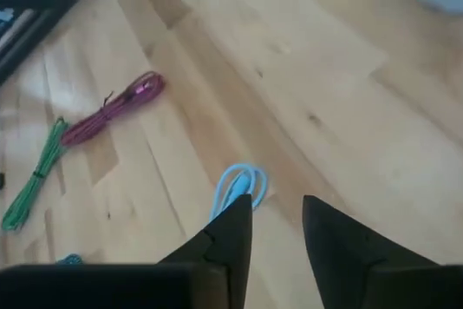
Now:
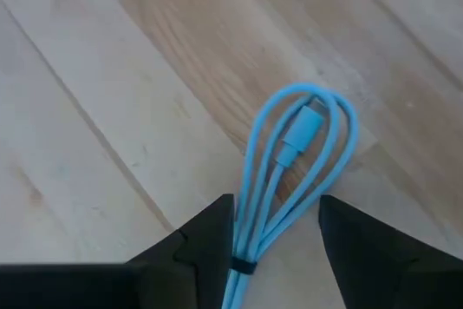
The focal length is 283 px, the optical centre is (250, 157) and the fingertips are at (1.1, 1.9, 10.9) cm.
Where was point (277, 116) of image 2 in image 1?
[231, 179]
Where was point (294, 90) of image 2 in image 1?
[238, 166]
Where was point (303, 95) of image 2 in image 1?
[242, 170]
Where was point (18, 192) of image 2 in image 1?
[126, 210]
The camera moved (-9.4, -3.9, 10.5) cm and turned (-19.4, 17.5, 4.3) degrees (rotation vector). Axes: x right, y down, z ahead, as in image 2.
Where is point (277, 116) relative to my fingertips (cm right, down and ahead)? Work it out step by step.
Same point in image 1: (231, 179)
Lens distortion: small
Without the rotation = (231, 179) rotated by (19.4, -17.5, -4.3) degrees = (135, 84)
Disparity in x = 135 - 277 = -142 px
Pixels from centre = 135 - 250 = -115 px
Depth = (focal length * move right - pixels from centre * move ahead) / disparity = (283 * (-9.4) - (-115) * 10.5) / (-142) = (-2660.2 - (-1207.5)) / (-142) = -1452.7 / (-142) = 10.2 cm
Right of the camera = (x - centre x) * depth / focal length = (277 - 250) * 10.2 / 283 = 1.0 cm
Down from the camera = (y - centre y) * depth / focal length = (116 - 157) * 10.2 / 283 = -1.5 cm
From the fingertips = (right, down, depth) - fingertips = (1.0, -1.5, 10.2) - (1.1, 1.9, 10.9) = (-0.1, -3.4, -0.7) cm
Would closing now pinch that exact spot? no
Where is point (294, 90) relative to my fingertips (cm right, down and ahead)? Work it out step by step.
Same point in image 1: (238, 166)
Lens distortion: small
Without the rotation = (238, 166) rotated by (19.4, -17.5, -4.3) degrees = (141, 69)
Disparity in x = 141 - 294 = -153 px
Pixels from centre = 141 - 250 = -109 px
Depth = (focal length * move right - pixels from centre * move ahead) / disparity = (283 * (-9.4) - (-109) * 10.5) / (-153) = (-2660.2 - (-1144.5)) / (-153) = -1515.7 / (-153) = 9.9 cm
Right of the camera = (x - centre x) * depth / focal length = (294 - 250) * 9.9 / 283 = 1.5 cm
Down from the camera = (y - centre y) * depth / focal length = (90 - 157) * 9.9 / 283 = -2.3 cm
From the fingertips = (right, down, depth) - fingertips = (1.5, -2.3, 9.9) - (1.1, 1.9, 10.9) = (0.4, -4.2, -1.0) cm
Would closing now pinch that exact spot? no
